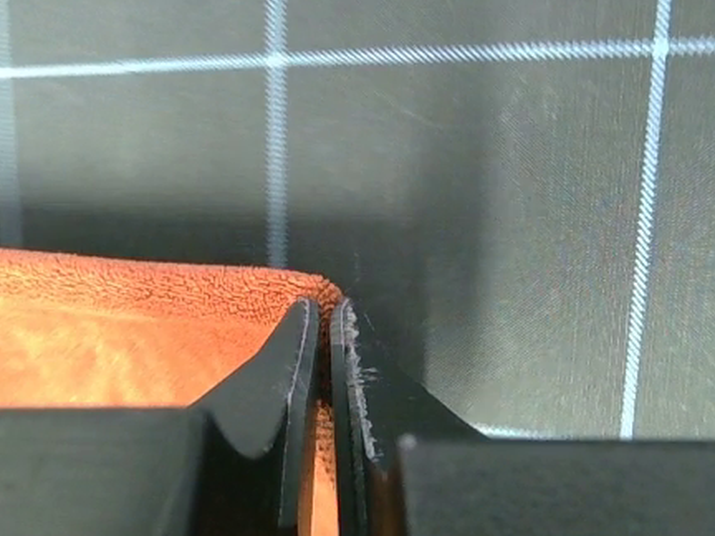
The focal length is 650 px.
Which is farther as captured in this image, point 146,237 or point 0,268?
point 146,237

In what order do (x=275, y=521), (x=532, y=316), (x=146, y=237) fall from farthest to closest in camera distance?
(x=146, y=237) → (x=532, y=316) → (x=275, y=521)

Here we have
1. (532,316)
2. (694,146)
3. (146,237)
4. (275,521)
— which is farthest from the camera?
(146,237)

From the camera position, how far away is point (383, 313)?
0.629 feet

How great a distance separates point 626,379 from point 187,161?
0.14 m

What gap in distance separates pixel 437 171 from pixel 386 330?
0.161ft

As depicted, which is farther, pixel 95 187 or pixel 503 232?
pixel 95 187

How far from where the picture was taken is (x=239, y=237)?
20.2 cm

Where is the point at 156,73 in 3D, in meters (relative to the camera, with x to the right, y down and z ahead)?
(-0.063, -0.061, 0.200)

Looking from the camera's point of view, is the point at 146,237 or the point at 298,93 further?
the point at 146,237

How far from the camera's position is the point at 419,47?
174 millimetres

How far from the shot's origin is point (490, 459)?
0.03 m

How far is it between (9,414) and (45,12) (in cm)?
21.5

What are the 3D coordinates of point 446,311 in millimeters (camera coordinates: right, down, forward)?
(25, 12, 186)

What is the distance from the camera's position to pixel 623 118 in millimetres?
162

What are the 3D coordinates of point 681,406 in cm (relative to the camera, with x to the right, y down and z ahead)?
(8.4, 3.6, 17.2)

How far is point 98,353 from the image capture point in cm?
19.7

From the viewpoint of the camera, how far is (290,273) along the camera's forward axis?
0.536ft

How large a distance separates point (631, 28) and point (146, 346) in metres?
0.16

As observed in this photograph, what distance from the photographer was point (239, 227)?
201 mm

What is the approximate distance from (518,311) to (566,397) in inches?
1.06

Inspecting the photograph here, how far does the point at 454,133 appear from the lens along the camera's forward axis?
17.5 centimetres
